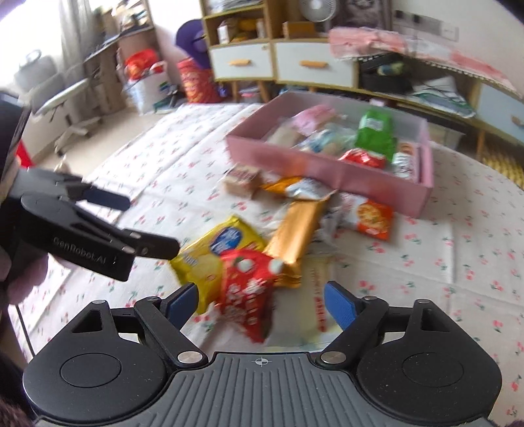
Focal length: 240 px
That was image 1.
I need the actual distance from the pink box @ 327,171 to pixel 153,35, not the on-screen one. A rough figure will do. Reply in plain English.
Close to 2.10 m.

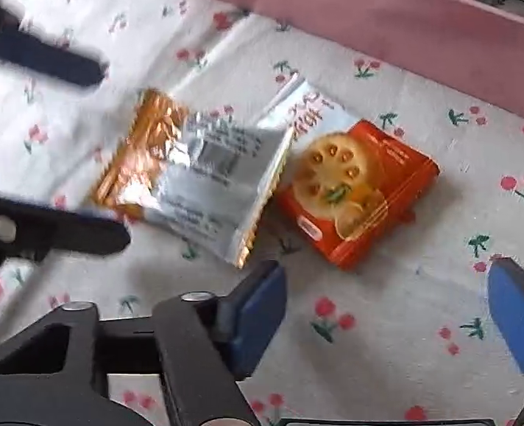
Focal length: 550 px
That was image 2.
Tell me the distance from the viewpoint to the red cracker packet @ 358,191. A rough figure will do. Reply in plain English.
Approximately 0.18 m.

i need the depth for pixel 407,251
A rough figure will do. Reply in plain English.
Somewhere near 0.17 m.

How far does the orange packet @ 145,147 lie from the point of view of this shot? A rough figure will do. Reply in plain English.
0.20 m.

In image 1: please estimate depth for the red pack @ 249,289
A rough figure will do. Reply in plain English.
Estimated at 0.16 m.

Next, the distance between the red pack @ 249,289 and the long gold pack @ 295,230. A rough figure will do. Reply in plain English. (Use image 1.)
Just about 0.07 m.

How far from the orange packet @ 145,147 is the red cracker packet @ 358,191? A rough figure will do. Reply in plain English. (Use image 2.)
Close to 0.08 m.

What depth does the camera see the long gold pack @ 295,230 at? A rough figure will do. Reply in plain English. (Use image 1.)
I'd say 0.21 m.

